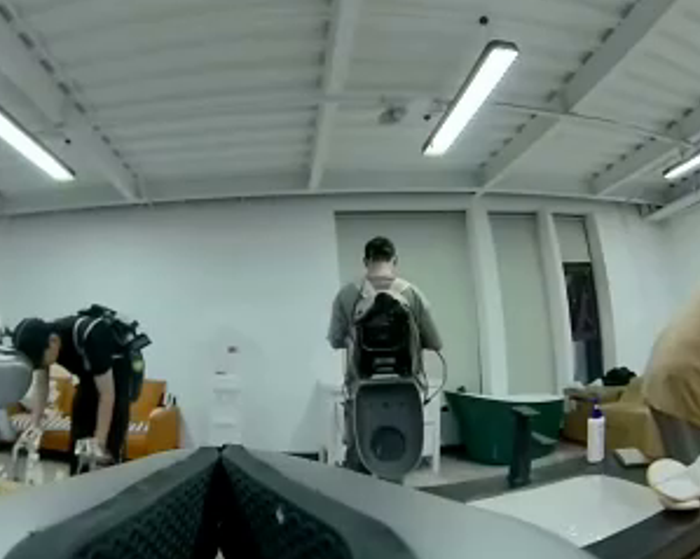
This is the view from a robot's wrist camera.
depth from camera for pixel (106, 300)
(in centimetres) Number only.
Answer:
298.6
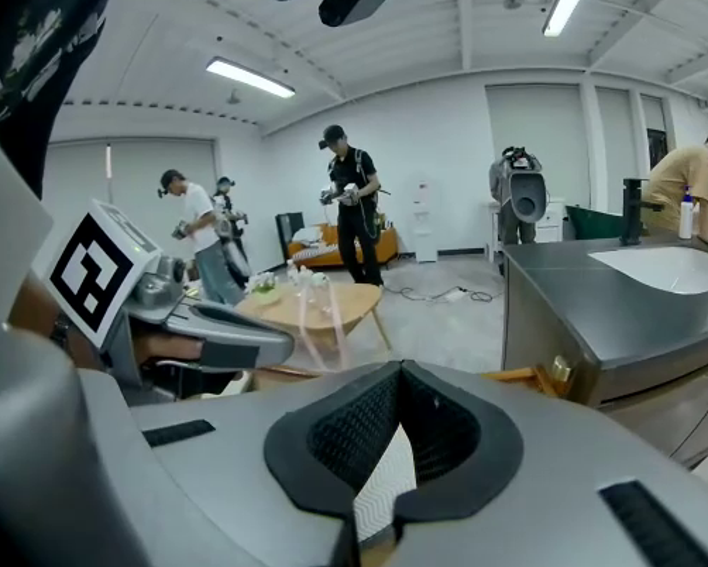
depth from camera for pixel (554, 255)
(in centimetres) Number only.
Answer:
34.0
